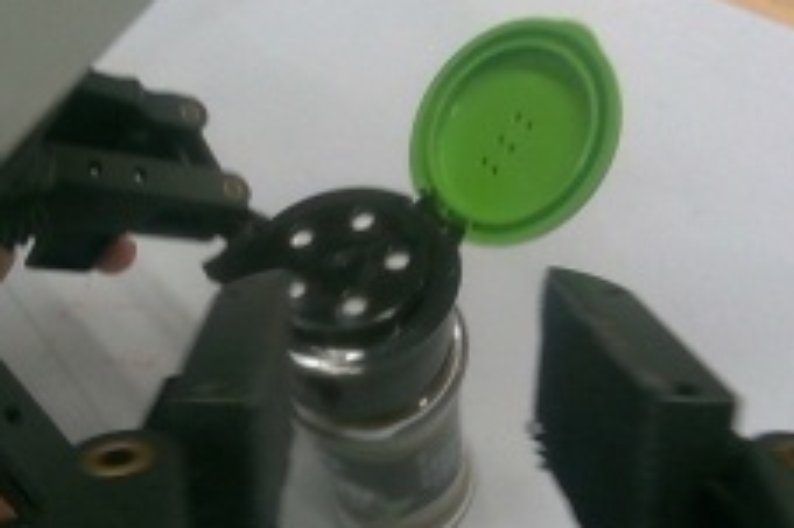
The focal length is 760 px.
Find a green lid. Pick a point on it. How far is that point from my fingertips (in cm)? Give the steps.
Where the fingertips would meet: at (408, 333), depth ≈ 11.2 cm
Green lid: at (515, 127), depth ≈ 13.6 cm
Ahead = object depth − fingertip depth = 13.6 − 11.2 = 2.4 cm
Right of the fingertips ≈ 2.1 cm
Down from the fingertips ≈ -3.6 cm
Distance = √(ahead² + right² + down²) = √(2.4² + 2.1² + (-3.6)²) = 4.8 cm
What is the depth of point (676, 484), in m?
0.072
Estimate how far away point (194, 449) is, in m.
0.071
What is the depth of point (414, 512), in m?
0.187
